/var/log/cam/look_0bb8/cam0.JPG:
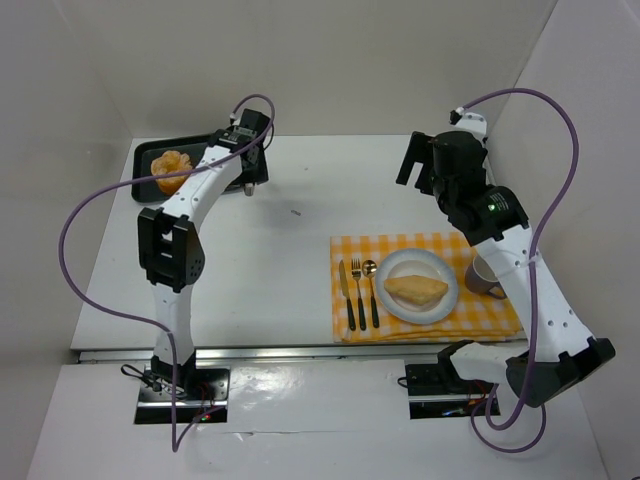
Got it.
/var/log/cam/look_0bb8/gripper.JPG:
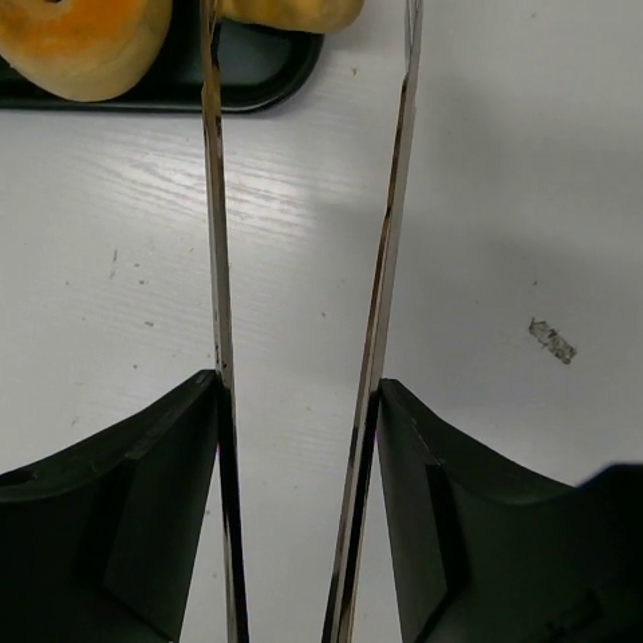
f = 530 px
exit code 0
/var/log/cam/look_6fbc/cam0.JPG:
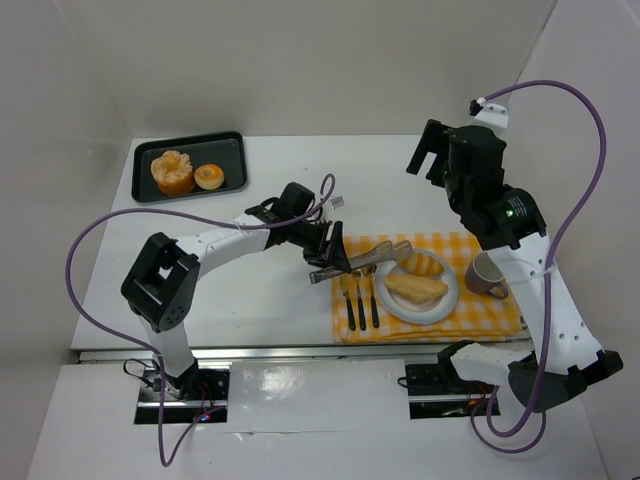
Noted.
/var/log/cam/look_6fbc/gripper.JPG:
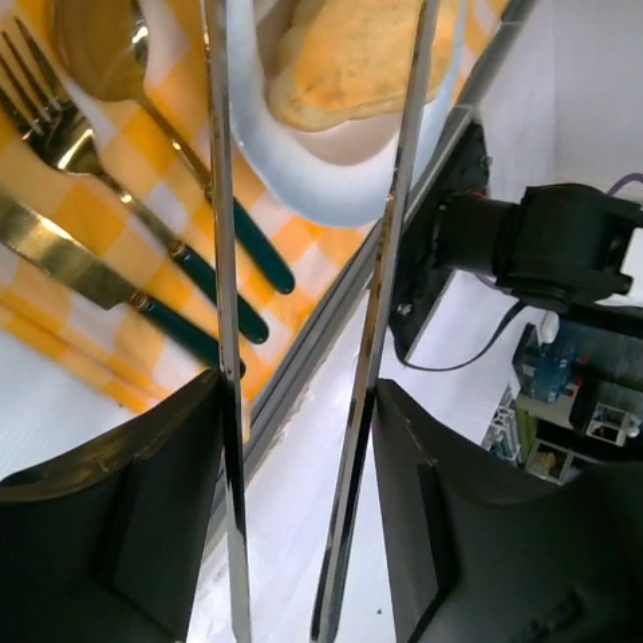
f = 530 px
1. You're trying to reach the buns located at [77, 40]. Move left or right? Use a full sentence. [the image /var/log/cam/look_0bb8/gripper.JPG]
In the photo, the buns located at [77, 40] are found to the left of the gripper.
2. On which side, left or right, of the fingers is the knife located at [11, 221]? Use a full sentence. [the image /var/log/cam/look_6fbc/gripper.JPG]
For alignment with the knife located at [11, 221], the direction of travel is left.
